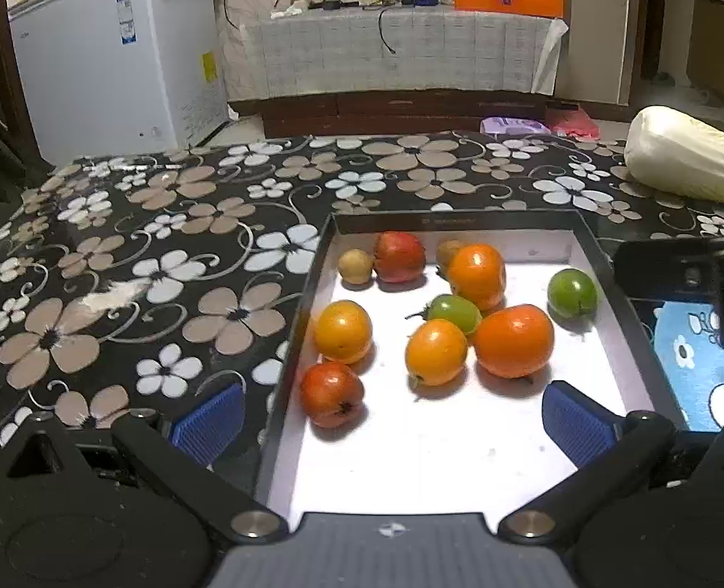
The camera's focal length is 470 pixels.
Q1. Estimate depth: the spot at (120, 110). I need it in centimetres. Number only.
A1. 158.1

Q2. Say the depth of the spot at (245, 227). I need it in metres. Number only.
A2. 0.390

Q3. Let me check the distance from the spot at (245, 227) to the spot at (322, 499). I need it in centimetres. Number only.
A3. 26.0

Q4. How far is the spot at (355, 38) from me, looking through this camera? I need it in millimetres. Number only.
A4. 1525

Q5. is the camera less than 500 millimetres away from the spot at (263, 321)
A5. yes

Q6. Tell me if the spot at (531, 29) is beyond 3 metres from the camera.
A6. no

